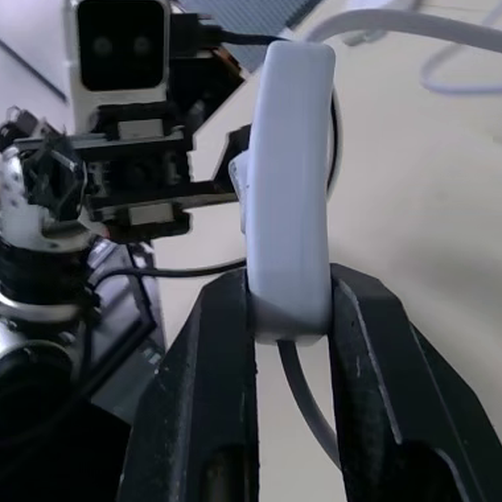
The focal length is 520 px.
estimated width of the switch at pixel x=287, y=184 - 1.4 centimetres
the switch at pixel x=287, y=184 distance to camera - 8.8 centimetres
